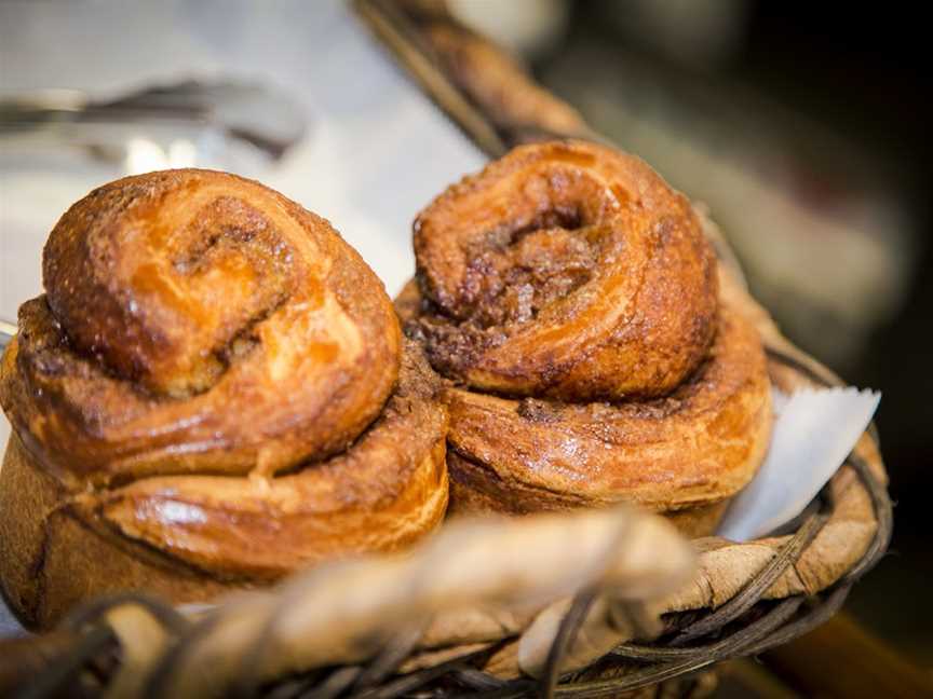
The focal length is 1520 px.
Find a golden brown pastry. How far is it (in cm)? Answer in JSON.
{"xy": [584, 340], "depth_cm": 32.1}
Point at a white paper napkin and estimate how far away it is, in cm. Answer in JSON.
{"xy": [799, 456], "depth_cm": 36.3}
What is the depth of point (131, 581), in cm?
28.6
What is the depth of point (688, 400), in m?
0.336
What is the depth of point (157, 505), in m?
0.279
